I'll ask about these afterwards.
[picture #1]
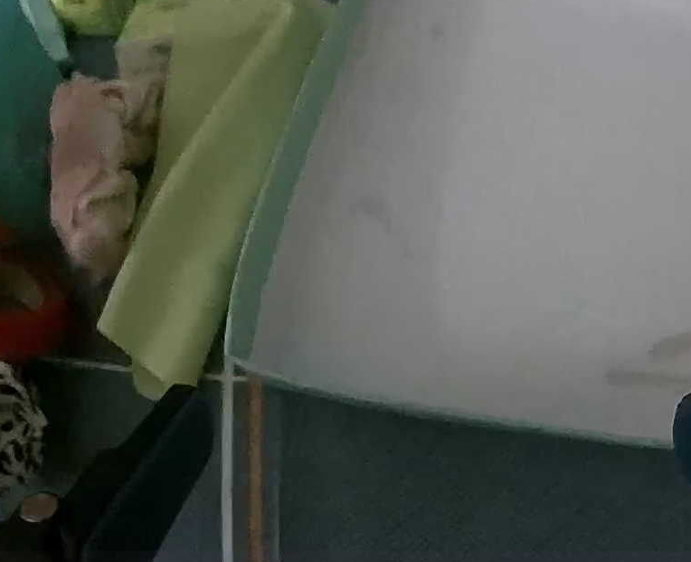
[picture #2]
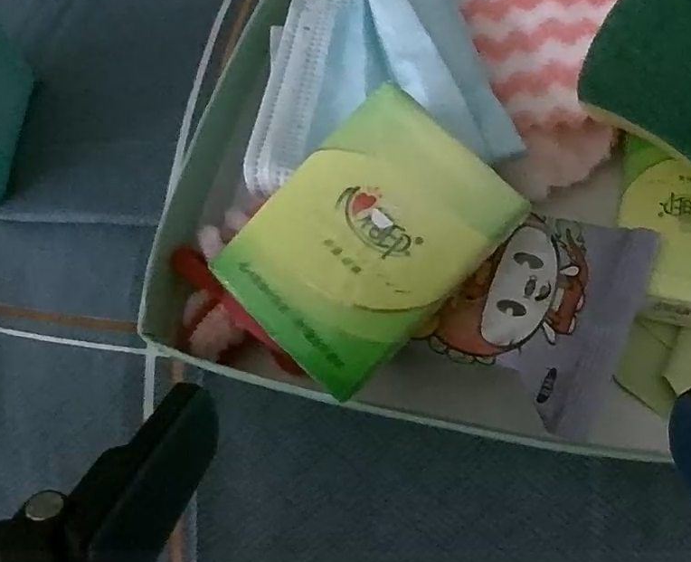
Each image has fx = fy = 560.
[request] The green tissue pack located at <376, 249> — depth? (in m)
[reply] 0.124 metres.
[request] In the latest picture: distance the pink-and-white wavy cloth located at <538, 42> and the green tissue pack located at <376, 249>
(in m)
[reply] 0.104 metres.
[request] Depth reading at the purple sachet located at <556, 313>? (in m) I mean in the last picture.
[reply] 0.134 metres.
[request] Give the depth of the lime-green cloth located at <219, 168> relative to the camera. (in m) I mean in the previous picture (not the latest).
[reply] 0.194 metres.
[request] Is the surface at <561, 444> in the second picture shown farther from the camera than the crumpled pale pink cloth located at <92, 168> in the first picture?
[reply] No.
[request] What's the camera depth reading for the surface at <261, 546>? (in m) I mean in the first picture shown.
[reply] 0.162 metres.
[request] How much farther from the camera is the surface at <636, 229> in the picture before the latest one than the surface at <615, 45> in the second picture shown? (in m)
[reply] 0.053 metres.
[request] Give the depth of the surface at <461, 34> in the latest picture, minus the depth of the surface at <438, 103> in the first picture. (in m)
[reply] -0.049 metres.
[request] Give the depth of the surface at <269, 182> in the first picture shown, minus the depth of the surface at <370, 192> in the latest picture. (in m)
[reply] 0.049 metres.
